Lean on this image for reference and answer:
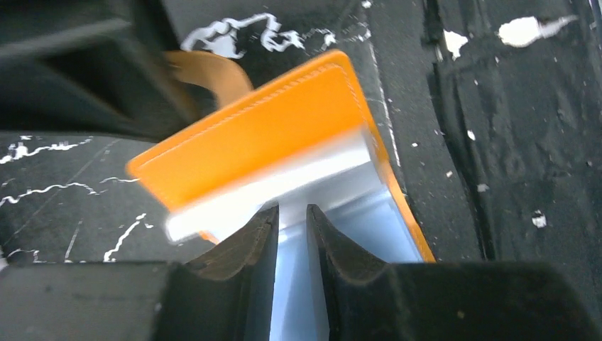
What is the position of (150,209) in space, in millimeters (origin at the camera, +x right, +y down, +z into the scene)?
(-92, 23, 193)

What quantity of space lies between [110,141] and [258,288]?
0.166 meters

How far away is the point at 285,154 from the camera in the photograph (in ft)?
0.445

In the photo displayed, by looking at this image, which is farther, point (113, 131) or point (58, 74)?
point (113, 131)

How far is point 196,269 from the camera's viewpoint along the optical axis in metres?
0.070

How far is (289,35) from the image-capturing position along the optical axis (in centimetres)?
16.6

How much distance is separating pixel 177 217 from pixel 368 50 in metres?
0.126

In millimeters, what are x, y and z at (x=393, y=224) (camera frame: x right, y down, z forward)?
(46, 24, 144)

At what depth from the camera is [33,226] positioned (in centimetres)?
21.5

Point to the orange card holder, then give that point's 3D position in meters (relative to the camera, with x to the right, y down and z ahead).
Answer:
(263, 135), at (-0.014, -0.016, 0.129)

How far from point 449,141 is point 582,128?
5.6 centimetres

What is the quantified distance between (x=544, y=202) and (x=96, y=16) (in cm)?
19.0

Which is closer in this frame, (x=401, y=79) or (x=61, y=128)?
(x=61, y=128)

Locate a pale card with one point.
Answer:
(284, 185)

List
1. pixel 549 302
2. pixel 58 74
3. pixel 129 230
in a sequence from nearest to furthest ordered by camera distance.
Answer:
pixel 549 302 → pixel 58 74 → pixel 129 230

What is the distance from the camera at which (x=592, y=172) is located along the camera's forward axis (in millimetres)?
141

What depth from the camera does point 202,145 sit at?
5.09 inches

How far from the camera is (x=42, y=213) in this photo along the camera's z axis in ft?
0.696

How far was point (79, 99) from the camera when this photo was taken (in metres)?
0.096
